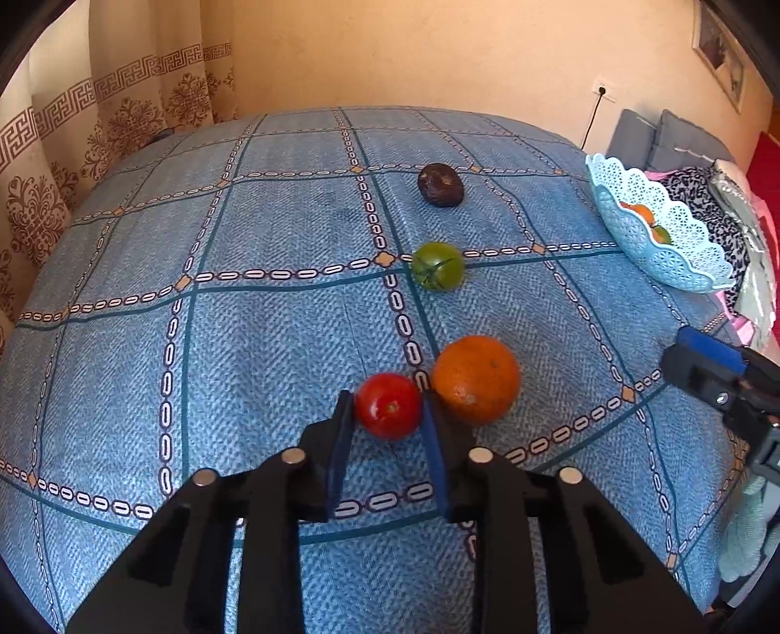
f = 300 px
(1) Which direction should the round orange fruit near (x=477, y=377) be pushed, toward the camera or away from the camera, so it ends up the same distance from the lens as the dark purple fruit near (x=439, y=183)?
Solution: away from the camera
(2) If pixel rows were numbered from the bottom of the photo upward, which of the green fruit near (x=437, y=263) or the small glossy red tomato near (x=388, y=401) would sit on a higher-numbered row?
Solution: the green fruit
